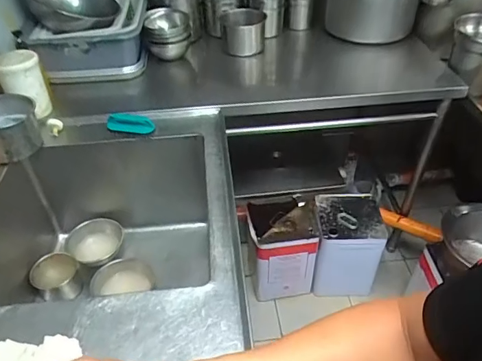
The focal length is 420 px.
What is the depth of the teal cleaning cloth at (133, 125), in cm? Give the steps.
Endpoints: (106, 121), (155, 127)
Actual size: about 13.9 cm
Size in the image = sqrt((155 - 106)^2 + (127 - 121)^2) = 49 px
Depth = focal length * actual size / size in the image = 420 * 13.9 / 49 = 119.1 cm
